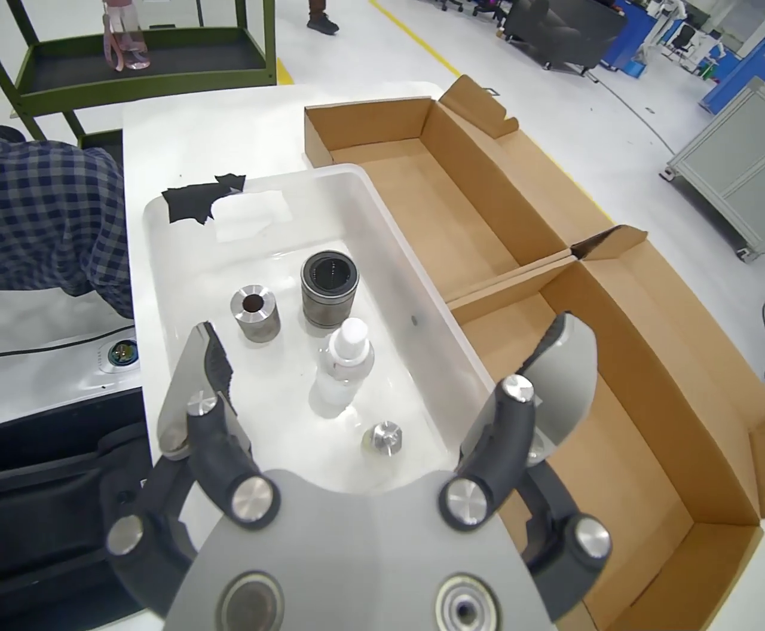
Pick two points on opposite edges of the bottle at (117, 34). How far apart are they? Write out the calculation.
Real span ≈ 9.7 cm
Endpoints: (104, 35), (141, 34)
Span in the image = √((141 − 104)² + (35 − 34)²) = 37 px
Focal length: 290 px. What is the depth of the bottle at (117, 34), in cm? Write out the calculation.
Depth = focal length × real span / span in the image = 290 × 9.7 / 37 = 76.0 cm
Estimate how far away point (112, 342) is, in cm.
45.1
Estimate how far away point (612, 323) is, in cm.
30.5
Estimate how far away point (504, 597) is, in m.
0.043
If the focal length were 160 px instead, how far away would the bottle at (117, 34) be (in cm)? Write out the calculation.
Depth = focal length × real span / span in the image = 160 × 9.7 / 37 = 41.9 cm
